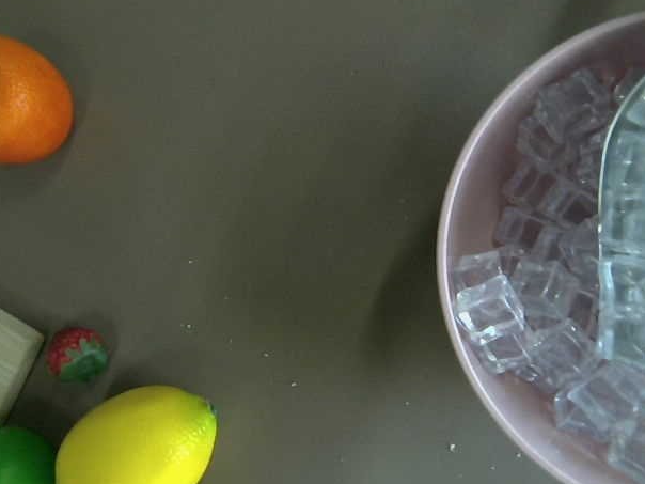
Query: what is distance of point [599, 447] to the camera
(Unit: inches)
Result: 9in
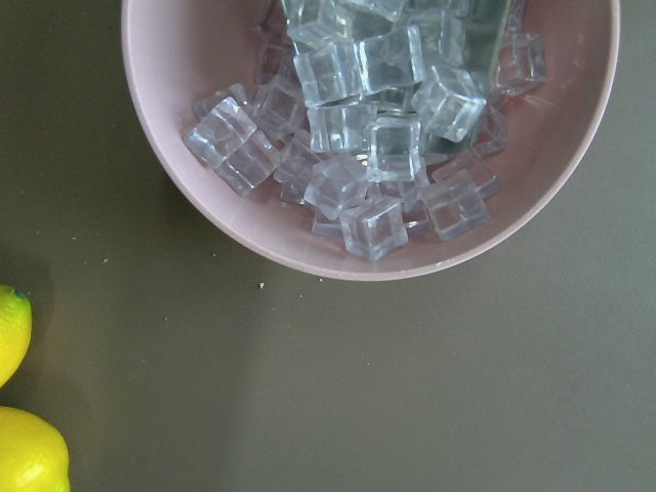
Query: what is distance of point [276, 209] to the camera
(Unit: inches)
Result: 10in
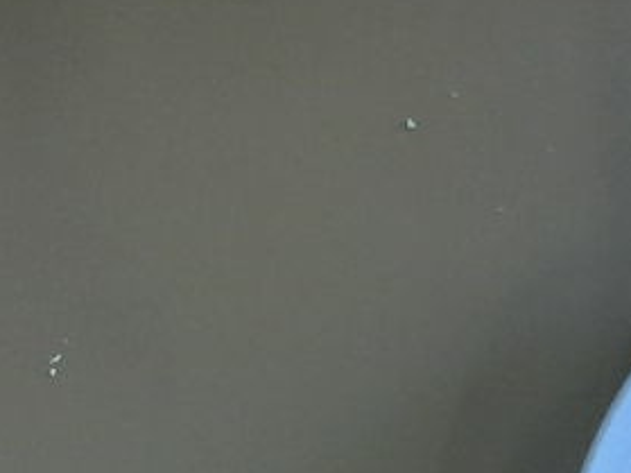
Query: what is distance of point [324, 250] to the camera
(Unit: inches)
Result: 11in
